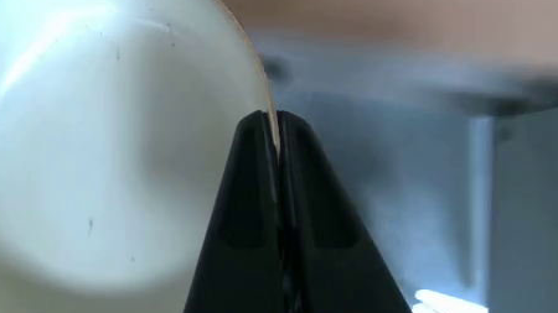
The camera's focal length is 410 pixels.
Operator: Say the depth of the spot at pixel (376, 181).
Options: 116.4 in | 36.2 in | 53.4 in | 78.9 in
Robot: 36.2 in
Operator: Quick one: depth of the spot at pixel (354, 132)?
Options: 17.4 in | 36.2 in
Robot: 36.2 in
Operator: Let me know the depth of the spot at pixel (484, 207).
Options: 15.7 in | 7.2 in | 34.2 in
Robot: 34.2 in
